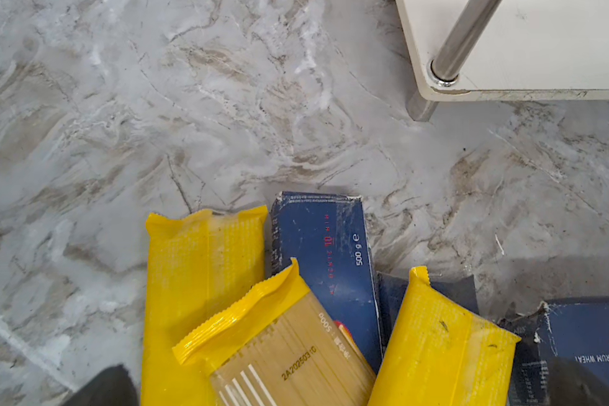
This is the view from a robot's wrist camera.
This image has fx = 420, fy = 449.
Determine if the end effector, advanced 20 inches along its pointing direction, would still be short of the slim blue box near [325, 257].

No

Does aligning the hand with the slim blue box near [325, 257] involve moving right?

No

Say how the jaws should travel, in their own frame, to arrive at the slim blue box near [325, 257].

0.5 inches left, 4.8 inches down and 7.2 inches forward

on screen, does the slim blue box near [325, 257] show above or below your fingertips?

Above

